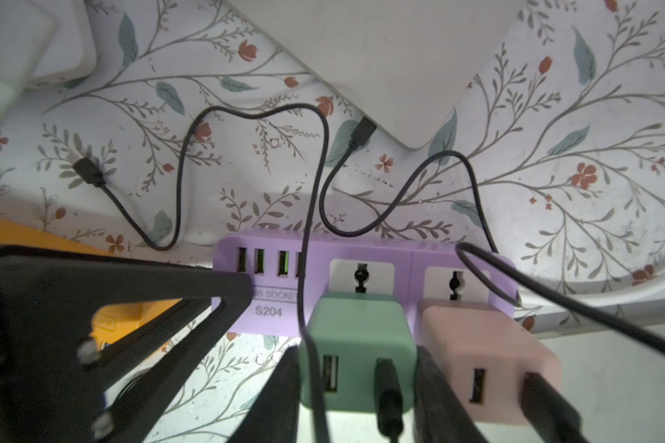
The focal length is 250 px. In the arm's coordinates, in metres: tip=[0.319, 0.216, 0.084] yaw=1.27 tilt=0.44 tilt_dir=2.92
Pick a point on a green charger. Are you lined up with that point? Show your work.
Green charger: at (358, 328)
Spot straight below the gripper: (357, 363)
Error right in the picture ≈ 0.001 m
Error up in the picture ≈ 0.015 m
Picture right, in the arm's axes = (cos(yaw), sin(yaw)) = (cos(1.27), sin(1.27)) = (0.296, 0.955)
Picture up, in the arm's axes = (-sin(yaw), cos(yaw)) = (-0.955, 0.296)
Move = error right × picture right + error up × picture up = 0.001 × (0.296, 0.955) + 0.015 × (-0.955, 0.296) = (-0.014, 0.005) m
New position = tip + move = (0.319, 0.216) + (-0.014, 0.005) = (0.305, 0.221) m
Length of the move = √((-0.014)² + 0.005²) = 0.015 m
Lined up (within 0.02 m)? 0.015 < 0.02, so yes
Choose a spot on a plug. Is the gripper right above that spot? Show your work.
Plug: at (485, 353)
Spot straight below the gripper: (357, 363)
Error right in the picture ≈ 0.046 m
Error up in the picture ≈ 0.006 m
Picture right, in the arm's axes = (cos(yaw), sin(yaw)) = (cos(1.27), sin(1.27)) = (0.296, 0.955)
Picture up, in the arm's axes = (-sin(yaw), cos(yaw)) = (-0.955, 0.296)
Move = error right × picture right + error up × picture up = 0.046 × (0.296, 0.955) + 0.006 × (-0.955, 0.296) = (0.008, 0.046) m
New position = tip + move = (0.319, 0.216) + (0.008, 0.046) = (0.327, 0.262) m
Length of the move = √(0.008² + 0.046²) = 0.047 m
Lined up (within 0.02 m)? 0.047 ≥ 0.02, so no
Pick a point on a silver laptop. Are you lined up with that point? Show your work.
Silver laptop: at (398, 55)
Spot straight below the gripper: (357, 363)
Error right in the picture ≈ 0.020 m
Error up in the picture ≈ 0.140 m
Picture right, in the arm's axes = (cos(yaw), sin(yaw)) = (cos(1.27), sin(1.27)) = (0.296, 0.955)
Picture up, in the arm's axes = (-sin(yaw), cos(yaw)) = (-0.955, 0.296)
Move = error right × picture right + error up × picture up = 0.020 × (0.296, 0.955) + 0.140 × (-0.955, 0.296) = (-0.128, 0.061) m
New position = tip + move = (0.319, 0.216) + (-0.128, 0.061) = (0.191, 0.277) m
Length of the move = √((-0.128)² + 0.061²) = 0.142 m
Lined up (within 0.02 m)? 0.142 ≥ 0.02, so no
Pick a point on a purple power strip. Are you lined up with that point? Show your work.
Purple power strip: at (271, 314)
Spot straight below the gripper: (357, 363)
Error right in the picture ≈ -0.047 m
Error up in the picture ≈ 0.003 m
Picture right, in the arm's axes = (cos(yaw), sin(yaw)) = (cos(1.27), sin(1.27)) = (0.296, 0.955)
Picture up, in the arm's axes = (-sin(yaw), cos(yaw)) = (-0.955, 0.296)
Move = error right × picture right + error up × picture up = -0.047 × (0.296, 0.955) + 0.003 × (-0.955, 0.296) = (-0.017, -0.044) m
New position = tip + move = (0.319, 0.216) + (-0.017, -0.044) = (0.302, 0.172) m
Length of the move = √((-0.017)² + (-0.044)²) = 0.047 m
Lined up (within 0.02 m)? 0.047 ≥ 0.02, so no
